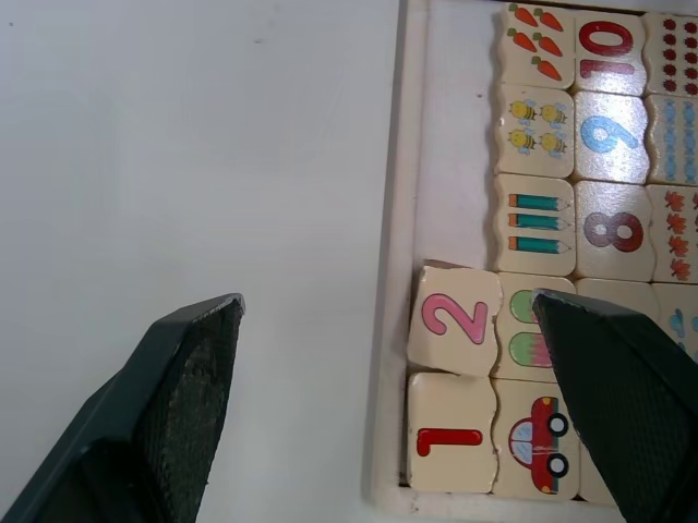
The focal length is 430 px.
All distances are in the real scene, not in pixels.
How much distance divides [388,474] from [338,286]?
0.208ft

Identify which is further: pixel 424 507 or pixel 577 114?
pixel 577 114

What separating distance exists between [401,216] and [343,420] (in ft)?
0.237

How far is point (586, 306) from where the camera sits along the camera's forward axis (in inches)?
3.23

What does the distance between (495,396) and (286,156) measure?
110 mm

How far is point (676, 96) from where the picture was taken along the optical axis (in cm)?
16.2

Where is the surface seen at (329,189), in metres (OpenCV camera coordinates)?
(-0.007, -0.026, 0.156)

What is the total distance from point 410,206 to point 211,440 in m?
0.102

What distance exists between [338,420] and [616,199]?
4.90 inches

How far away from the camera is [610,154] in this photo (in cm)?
15.6

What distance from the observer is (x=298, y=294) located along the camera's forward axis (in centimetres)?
14.8

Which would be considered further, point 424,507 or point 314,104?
point 314,104

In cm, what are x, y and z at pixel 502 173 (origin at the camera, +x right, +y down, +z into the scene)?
(5.5, -3.1, 15.5)

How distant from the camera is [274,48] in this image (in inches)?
6.52

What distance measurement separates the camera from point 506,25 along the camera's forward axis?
16.5cm

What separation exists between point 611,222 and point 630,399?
10.2 cm

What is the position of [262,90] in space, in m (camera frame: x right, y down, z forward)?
(-0.033, -0.064, 0.162)

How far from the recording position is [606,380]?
7.5cm

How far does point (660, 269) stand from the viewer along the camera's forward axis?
0.487ft

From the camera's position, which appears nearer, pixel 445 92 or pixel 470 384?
pixel 470 384

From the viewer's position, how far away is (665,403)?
6.1cm
